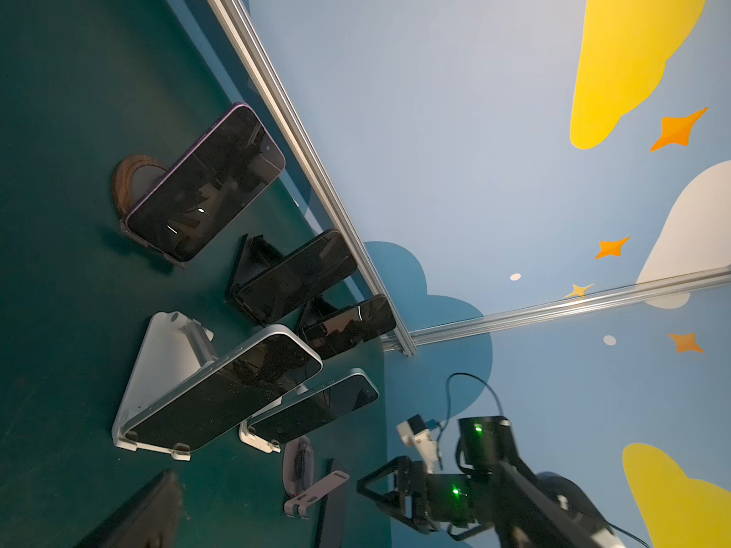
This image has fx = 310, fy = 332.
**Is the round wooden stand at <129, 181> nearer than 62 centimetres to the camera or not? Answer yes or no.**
yes

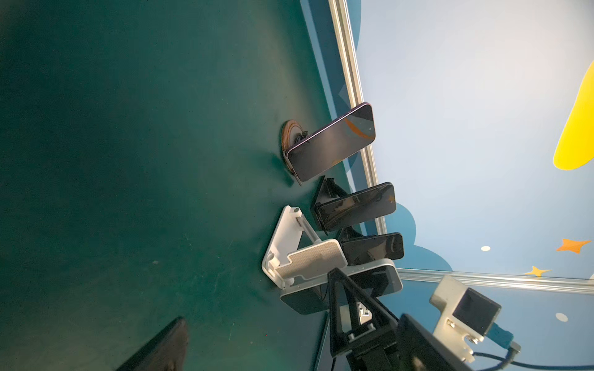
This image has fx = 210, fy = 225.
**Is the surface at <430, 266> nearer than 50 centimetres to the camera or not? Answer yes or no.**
no

